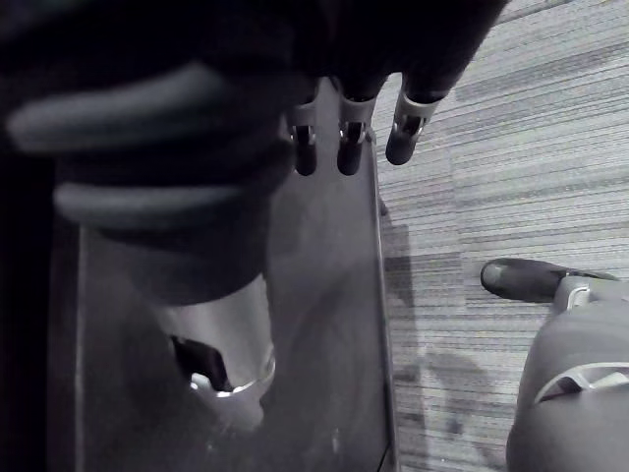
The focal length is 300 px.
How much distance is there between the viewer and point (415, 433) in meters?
0.576

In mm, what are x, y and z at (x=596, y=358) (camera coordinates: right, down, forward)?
(178, 69, 178)

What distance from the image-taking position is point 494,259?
0.555m

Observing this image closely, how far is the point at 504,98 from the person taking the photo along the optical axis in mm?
577

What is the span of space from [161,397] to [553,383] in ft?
0.724

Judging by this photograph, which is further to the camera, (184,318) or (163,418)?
(163,418)

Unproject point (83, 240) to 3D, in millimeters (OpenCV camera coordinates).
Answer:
(-74, -2, 98)

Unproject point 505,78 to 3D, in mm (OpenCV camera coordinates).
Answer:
(394, -332, 581)

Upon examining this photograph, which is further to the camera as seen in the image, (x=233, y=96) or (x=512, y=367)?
(x=512, y=367)

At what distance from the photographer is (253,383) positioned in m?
0.090

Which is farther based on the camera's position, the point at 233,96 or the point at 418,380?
the point at 418,380

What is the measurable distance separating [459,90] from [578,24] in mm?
227

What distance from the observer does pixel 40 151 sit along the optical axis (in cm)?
4.5

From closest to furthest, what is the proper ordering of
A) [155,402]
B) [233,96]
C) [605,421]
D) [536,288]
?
[233,96] → [155,402] → [605,421] → [536,288]

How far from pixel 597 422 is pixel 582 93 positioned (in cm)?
62.9

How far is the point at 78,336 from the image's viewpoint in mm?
76

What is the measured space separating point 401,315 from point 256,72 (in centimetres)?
63.1

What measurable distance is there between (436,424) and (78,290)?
662 millimetres

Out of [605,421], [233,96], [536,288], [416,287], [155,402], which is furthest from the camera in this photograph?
[416,287]

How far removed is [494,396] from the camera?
528mm

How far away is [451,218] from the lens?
59.5 centimetres

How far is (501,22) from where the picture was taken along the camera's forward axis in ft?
1.947
